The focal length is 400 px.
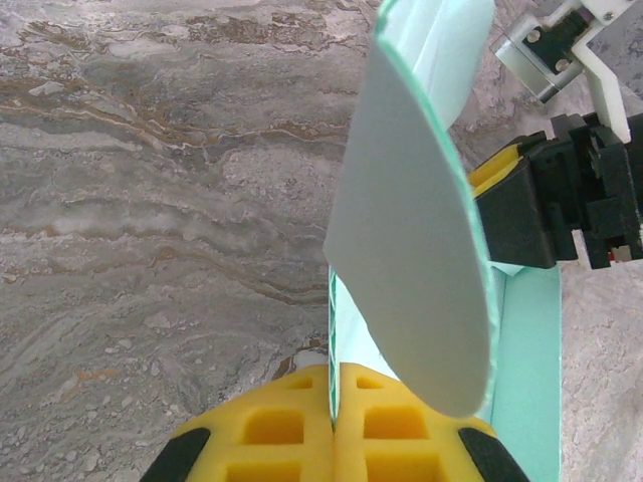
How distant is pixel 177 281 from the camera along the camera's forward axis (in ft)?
0.625

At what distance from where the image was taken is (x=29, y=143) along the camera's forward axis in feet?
0.636

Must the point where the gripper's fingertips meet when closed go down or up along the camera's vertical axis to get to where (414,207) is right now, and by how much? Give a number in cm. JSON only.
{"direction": "up", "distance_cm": 3.9}

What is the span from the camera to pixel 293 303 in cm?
20.8

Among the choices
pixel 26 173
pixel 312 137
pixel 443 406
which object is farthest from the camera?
pixel 312 137

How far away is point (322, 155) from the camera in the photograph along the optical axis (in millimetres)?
262

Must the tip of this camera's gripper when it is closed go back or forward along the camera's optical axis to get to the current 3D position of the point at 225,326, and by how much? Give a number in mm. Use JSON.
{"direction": "forward", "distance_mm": 96}

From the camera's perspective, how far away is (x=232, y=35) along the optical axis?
0.927 ft

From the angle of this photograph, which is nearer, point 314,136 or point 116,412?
point 116,412

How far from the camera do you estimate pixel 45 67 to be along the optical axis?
0.216 metres

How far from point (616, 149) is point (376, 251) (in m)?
0.162

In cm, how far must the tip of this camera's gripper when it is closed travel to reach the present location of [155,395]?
10.8

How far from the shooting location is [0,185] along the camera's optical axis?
18.0 cm

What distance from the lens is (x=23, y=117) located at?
19.8 centimetres

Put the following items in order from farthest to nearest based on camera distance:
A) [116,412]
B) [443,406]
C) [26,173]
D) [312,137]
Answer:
1. [312,137]
2. [26,173]
3. [116,412]
4. [443,406]

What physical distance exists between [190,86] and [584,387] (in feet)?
1.048

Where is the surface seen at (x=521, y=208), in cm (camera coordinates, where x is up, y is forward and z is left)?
(1.7, 20.2, -10.1)

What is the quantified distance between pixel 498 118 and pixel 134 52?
0.305m

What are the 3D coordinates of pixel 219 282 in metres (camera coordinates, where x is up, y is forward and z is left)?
(-0.021, 0.198, 0.054)

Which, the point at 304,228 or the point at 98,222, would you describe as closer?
the point at 98,222

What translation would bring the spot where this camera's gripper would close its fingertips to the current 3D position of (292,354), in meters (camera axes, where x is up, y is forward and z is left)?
(-0.021, 0.102, 0.018)

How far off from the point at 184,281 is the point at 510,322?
0.190 meters

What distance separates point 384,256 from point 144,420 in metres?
0.148

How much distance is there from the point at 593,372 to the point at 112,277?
11.82 inches

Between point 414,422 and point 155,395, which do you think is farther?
point 155,395

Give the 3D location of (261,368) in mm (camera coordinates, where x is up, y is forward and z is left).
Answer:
(-60, 187, 31)

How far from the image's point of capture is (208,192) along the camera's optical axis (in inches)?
8.59
